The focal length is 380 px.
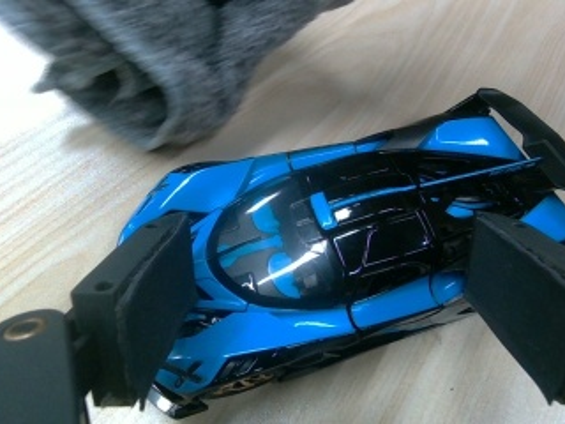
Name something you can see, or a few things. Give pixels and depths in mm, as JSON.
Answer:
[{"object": "car", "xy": [334, 239], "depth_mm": 101}]

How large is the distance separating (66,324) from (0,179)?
0.116 meters

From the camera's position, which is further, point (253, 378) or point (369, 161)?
point (369, 161)

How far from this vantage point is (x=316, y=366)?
106mm

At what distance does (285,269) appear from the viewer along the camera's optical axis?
103 mm

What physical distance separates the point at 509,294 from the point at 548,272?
0.012 m

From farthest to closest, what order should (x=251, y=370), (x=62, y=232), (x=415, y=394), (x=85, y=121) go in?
(x=85, y=121)
(x=62, y=232)
(x=415, y=394)
(x=251, y=370)

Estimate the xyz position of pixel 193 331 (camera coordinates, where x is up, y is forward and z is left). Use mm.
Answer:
(-29, 95, 22)

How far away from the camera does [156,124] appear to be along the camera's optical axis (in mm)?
145

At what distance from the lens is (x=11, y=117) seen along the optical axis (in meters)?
0.162

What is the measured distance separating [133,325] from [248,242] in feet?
0.160

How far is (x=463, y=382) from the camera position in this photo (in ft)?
0.374

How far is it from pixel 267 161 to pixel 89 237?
6.8cm

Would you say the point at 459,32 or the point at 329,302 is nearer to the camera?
the point at 329,302

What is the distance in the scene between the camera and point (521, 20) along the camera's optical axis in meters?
0.227

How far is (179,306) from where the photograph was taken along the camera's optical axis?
84 mm

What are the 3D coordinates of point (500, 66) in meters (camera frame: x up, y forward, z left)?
(0.078, 0.200, -0.116)

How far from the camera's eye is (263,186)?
119 millimetres
